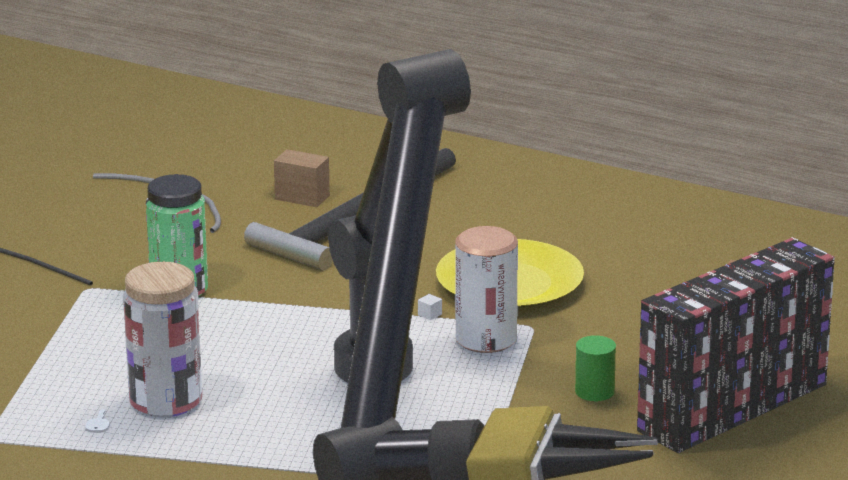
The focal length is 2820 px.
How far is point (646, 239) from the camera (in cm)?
323.9
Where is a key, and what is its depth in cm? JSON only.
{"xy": [97, 424], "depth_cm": 285.4}
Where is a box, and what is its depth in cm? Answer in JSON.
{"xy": [734, 343], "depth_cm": 280.4}
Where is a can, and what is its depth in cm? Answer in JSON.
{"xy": [486, 289], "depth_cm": 295.4}
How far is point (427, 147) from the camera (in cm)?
265.8
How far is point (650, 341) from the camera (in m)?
2.787
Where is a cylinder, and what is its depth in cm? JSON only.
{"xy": [595, 368], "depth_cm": 288.5}
